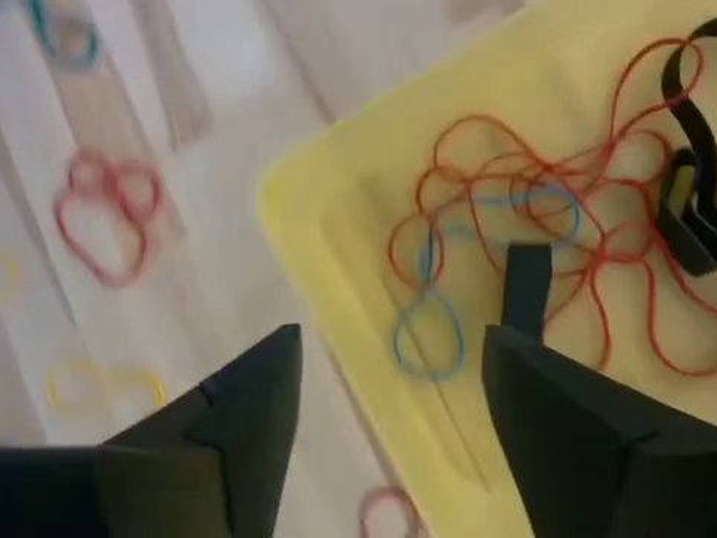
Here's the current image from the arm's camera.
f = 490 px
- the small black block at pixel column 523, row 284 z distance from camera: 22.7cm.
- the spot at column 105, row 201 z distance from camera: 28.9cm.
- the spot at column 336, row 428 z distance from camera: 25.7cm.
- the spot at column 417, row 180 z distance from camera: 25.6cm.
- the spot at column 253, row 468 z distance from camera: 7.1cm.
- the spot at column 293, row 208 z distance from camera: 26.8cm.
